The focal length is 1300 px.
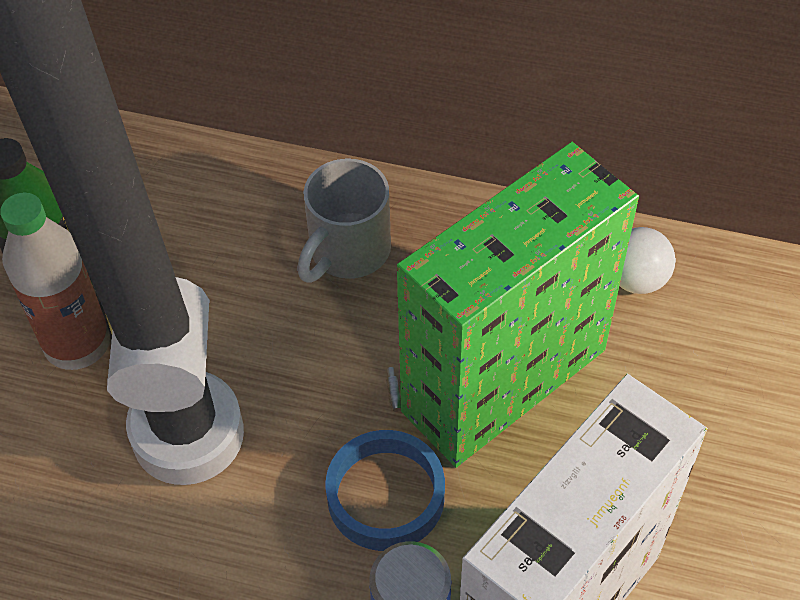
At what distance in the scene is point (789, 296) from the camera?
3.652 feet

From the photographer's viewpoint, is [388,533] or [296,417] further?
[296,417]

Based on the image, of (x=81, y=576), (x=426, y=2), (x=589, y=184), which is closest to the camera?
(x=589, y=184)

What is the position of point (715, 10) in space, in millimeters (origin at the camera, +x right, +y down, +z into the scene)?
(559, -513, 2300)

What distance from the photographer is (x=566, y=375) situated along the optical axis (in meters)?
1.060

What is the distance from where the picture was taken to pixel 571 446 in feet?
2.638

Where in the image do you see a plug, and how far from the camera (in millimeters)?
(393,390), 1056 millimeters

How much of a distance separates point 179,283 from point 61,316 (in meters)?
0.147

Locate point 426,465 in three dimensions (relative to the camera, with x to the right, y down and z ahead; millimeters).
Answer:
(21, 130, 1015)

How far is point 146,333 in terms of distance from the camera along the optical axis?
2.856 feet

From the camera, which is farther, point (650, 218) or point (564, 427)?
point (650, 218)

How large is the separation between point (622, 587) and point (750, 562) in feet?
0.410

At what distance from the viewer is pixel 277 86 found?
87.16 inches

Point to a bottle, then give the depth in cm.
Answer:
(52, 285), 98.5 cm

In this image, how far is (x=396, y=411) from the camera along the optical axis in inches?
41.47

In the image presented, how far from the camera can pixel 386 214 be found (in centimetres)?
109.2

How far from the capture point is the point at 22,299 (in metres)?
1.006

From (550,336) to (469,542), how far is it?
0.170 metres

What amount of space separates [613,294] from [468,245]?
17.2 cm
